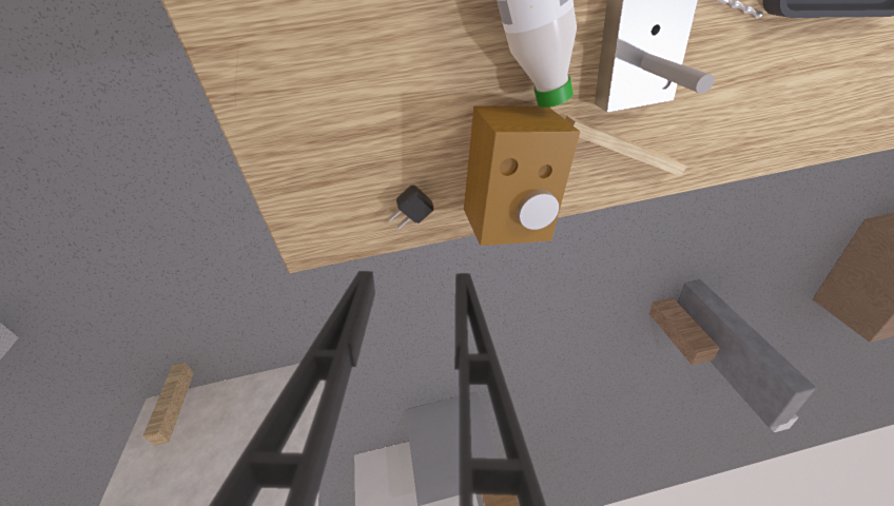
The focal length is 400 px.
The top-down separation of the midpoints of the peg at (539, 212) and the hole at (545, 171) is 3 cm.
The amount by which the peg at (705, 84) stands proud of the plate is 7 cm.
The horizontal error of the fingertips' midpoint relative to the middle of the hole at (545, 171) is 15 cm.
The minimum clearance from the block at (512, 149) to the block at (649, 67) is 5 cm.
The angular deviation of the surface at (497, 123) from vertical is 0°.
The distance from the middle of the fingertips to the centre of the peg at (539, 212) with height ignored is 17 cm.
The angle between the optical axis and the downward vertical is 39°.
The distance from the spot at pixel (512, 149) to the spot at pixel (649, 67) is 13 cm.
